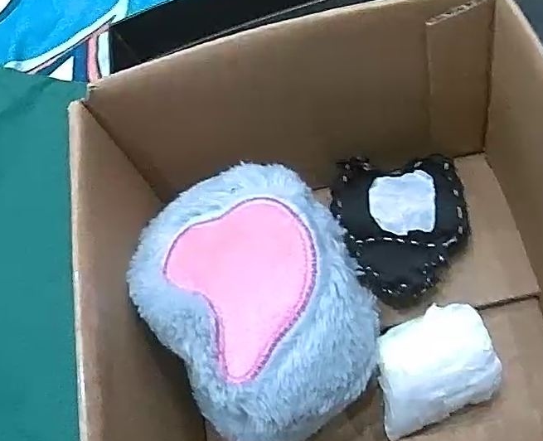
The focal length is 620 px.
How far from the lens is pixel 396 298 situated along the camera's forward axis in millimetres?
221

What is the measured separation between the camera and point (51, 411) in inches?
10.30

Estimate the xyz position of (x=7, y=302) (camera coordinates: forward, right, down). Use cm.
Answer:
(29.7, -13.6, 4.0)

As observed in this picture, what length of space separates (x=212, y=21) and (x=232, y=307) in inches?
8.51

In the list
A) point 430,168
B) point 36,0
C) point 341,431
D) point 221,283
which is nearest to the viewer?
point 221,283

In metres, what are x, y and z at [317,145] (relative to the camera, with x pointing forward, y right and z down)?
(0.242, 0.019, -0.030)

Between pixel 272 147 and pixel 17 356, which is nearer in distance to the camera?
pixel 272 147

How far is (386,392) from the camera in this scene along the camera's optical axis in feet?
0.635

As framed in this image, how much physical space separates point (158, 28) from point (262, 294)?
0.709 ft

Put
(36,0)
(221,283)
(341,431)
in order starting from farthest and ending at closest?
(36,0) → (341,431) → (221,283)

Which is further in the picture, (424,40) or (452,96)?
(452,96)

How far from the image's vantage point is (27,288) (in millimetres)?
297

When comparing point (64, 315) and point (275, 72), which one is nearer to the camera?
point (275, 72)

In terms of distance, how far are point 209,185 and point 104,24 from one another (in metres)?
0.235

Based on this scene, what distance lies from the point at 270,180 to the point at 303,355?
53mm

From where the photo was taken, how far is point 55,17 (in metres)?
0.393

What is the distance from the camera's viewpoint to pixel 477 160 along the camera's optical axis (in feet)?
0.846

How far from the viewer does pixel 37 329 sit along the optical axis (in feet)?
0.933

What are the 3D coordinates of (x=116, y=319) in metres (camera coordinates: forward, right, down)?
(0.178, -0.046, 0.029)

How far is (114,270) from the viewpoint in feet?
0.624

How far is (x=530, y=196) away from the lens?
0.208m

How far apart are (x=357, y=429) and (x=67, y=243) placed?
17.5cm
